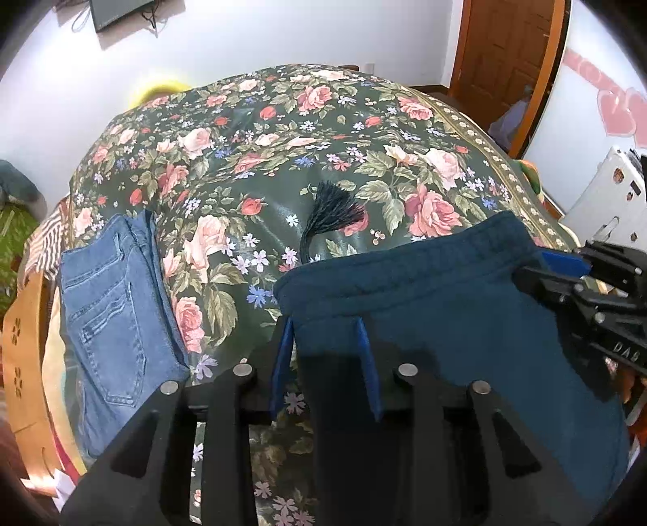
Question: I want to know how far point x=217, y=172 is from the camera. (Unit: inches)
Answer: 11.4 in

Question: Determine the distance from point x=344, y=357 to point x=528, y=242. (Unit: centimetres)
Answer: 14.8 cm

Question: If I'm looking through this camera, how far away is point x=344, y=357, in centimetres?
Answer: 11.5 cm

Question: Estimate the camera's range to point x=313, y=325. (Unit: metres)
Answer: 0.119 m

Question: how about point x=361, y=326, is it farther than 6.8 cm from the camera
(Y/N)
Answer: Y

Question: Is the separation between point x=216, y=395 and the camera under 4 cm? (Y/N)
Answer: N

